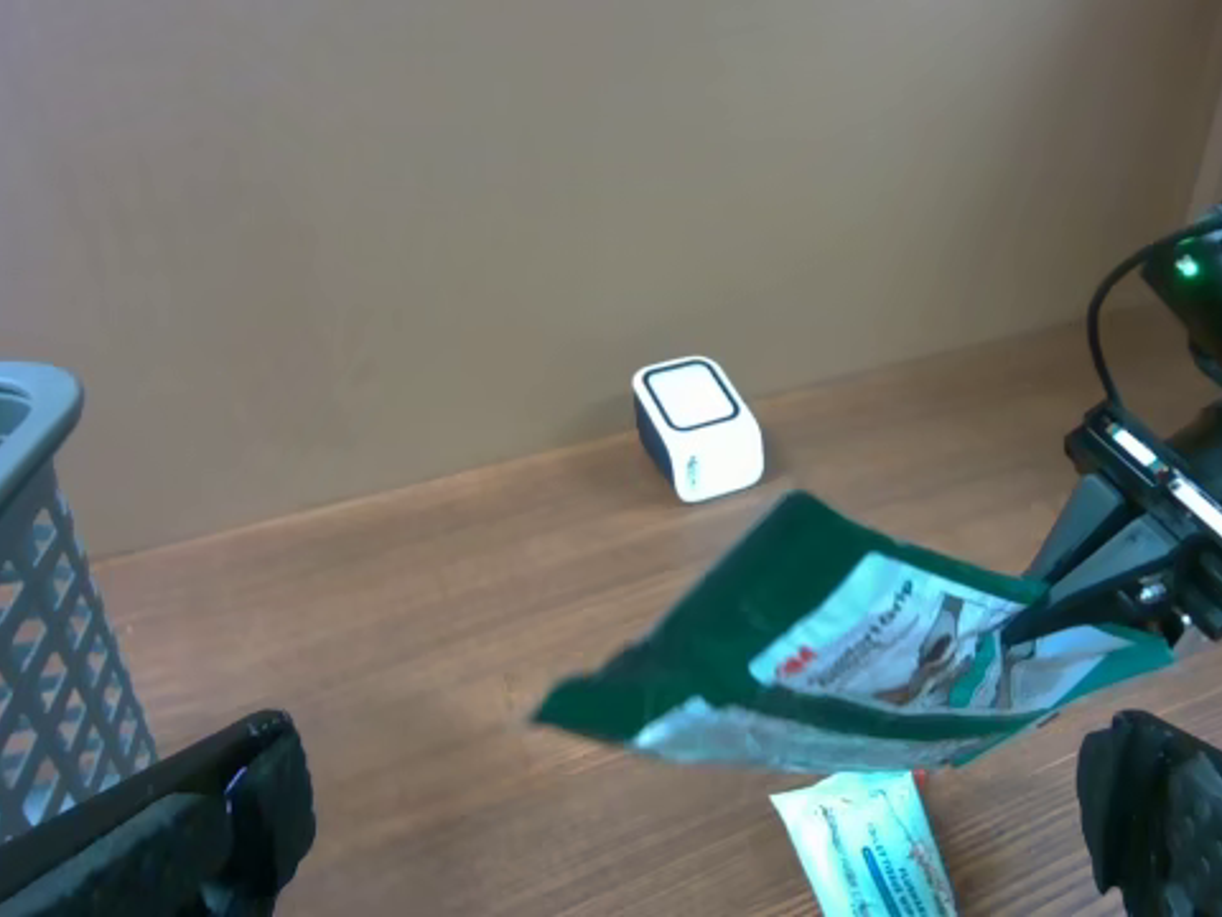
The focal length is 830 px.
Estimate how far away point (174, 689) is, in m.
0.569
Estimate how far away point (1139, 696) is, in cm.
53.4
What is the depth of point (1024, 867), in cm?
43.9
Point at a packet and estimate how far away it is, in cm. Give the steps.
Pixel: (854, 818)
Edges: (807, 876), (929, 832)
Size in the image = √((929 - 807)² + (876 - 832)²) = 130 px
Real size ≈ 7.1 cm
Depth = focal length × real size / size in the image = 830 × 7.1 / 130 = 45.3 cm
